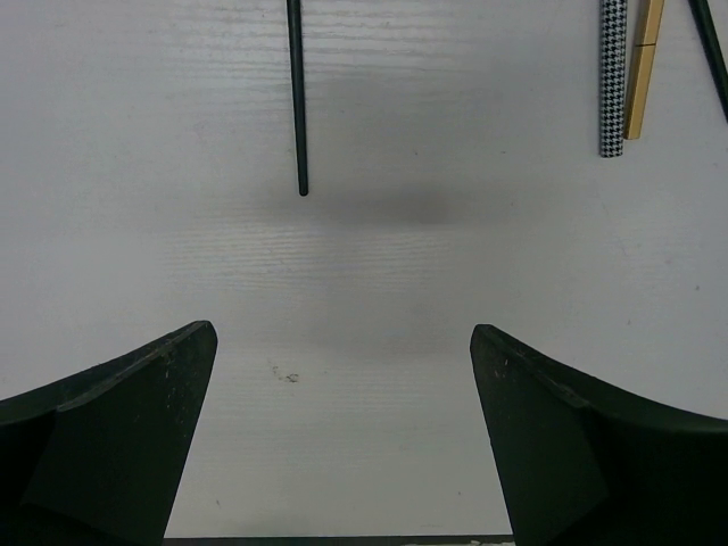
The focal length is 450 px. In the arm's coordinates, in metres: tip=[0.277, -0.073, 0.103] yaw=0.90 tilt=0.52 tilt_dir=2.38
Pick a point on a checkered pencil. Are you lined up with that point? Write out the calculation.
Checkered pencil: at (615, 48)
Going straight down, the gripper lands at: (341, 252)
Offset right in the image ≈ 0.121 m
Offset up in the image ≈ 0.096 m
Image right, in the arm's axes = (cos(yaw), sin(yaw)) = (cos(0.90), sin(0.90)) = (0.622, 0.783)
Image up, in the arm's axes = (-sin(yaw), cos(yaw)) = (-0.783, 0.622)
Move = offset right × image right + offset up × image up = 0.121 × (0.622, 0.783) + 0.096 × (-0.783, 0.622) = (0.000, 0.154) m
New position = tip + move = (0.277, -0.073) + (0.000, 0.154) = (0.277, 0.081) m
Distance to move = √(0.000² + 0.154²) = 0.154 m
Lined up (within 0.02 m)? 0.154 ≥ 0.02, so no
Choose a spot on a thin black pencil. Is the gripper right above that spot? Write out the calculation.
Thin black pencil: at (291, 33)
Going straight down, the gripper lands at: (341, 252)
Offset right in the image ≈ -0.020 m
Offset up in the image ≈ 0.101 m
Image right, in the arm's axes = (cos(yaw), sin(yaw)) = (cos(0.90), sin(0.90)) = (0.622, 0.783)
Image up, in the arm's axes = (-sin(yaw), cos(yaw)) = (-0.783, 0.622)
Move = offset right × image right + offset up × image up = -0.020 × (0.622, 0.783) + 0.101 × (-0.783, 0.622) = (-0.092, 0.047) m
New position = tip + move = (0.277, -0.073) + (-0.092, 0.047) = (0.185, -0.026) m
Distance to move = √((-0.092)² + 0.047²) = 0.103 m
Lined up (within 0.02 m)? 0.103 ≥ 0.02, so no
